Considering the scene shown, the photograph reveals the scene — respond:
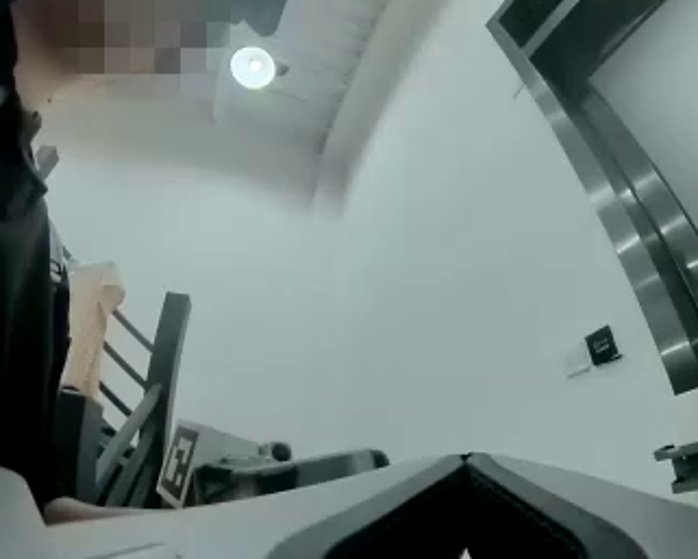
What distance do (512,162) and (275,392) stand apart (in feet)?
10.599

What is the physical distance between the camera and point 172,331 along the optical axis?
7.513 feet

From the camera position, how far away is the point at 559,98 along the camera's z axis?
99.8cm

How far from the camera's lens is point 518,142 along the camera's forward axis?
123.9 centimetres

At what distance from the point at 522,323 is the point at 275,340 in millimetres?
3220

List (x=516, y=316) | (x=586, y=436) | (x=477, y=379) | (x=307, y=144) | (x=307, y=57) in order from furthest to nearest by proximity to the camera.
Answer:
1. (x=307, y=144)
2. (x=307, y=57)
3. (x=477, y=379)
4. (x=516, y=316)
5. (x=586, y=436)

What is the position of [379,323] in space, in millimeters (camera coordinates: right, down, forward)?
(212, 315, 2403)

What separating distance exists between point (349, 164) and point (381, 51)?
5.442ft

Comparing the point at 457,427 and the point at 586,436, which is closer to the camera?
the point at 586,436

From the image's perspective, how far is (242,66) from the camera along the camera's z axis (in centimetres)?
421.8

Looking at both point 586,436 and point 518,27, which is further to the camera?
point 518,27

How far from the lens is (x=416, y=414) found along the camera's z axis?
1.624 metres

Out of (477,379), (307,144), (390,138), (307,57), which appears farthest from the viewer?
(307,144)

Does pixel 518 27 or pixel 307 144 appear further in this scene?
pixel 307 144

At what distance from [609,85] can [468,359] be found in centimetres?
133.3

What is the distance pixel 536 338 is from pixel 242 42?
5107 millimetres

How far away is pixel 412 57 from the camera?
3.413 m

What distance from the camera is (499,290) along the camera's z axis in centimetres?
117.1

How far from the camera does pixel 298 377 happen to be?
12.067ft

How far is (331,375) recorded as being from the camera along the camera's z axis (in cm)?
366.5

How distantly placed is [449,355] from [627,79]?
1.437m

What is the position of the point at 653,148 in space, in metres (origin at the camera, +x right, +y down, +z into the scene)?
(0.972, -0.480, 0.745)

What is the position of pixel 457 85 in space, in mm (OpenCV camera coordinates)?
(661, -1361, 2024)
